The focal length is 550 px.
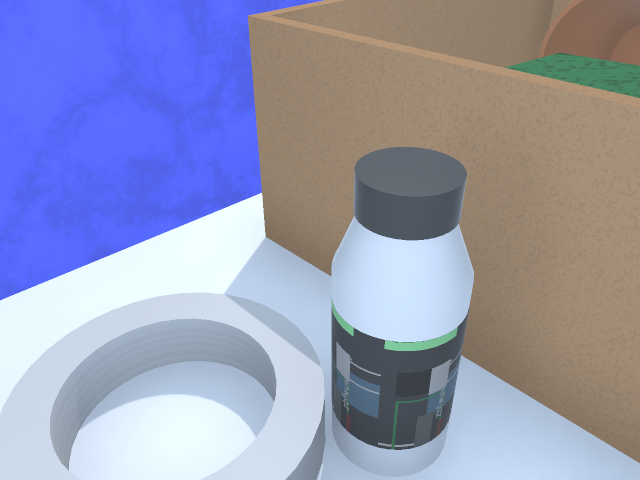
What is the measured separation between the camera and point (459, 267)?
6.05 inches

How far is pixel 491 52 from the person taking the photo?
0.40 meters

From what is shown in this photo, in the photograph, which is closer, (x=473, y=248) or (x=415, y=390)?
(x=415, y=390)

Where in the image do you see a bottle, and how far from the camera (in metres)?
(399, 310), 0.150 metres

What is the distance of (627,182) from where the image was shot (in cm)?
15.9

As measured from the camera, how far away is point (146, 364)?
0.23 m

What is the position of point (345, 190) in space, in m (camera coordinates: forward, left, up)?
(0.251, -0.012, 0.022)

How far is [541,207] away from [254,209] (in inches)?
7.80

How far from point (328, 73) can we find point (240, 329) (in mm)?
110

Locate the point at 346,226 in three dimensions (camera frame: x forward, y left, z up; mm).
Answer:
(261, -12, 6)

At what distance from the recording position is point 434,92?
195mm

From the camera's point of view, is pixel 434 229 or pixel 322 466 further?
pixel 322 466

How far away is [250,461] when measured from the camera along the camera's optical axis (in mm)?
169

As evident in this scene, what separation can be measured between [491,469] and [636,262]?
8.5 centimetres

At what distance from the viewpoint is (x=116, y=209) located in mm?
651

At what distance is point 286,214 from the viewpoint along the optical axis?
29.4cm

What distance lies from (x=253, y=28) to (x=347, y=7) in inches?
2.29

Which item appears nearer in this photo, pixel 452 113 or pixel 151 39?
pixel 452 113
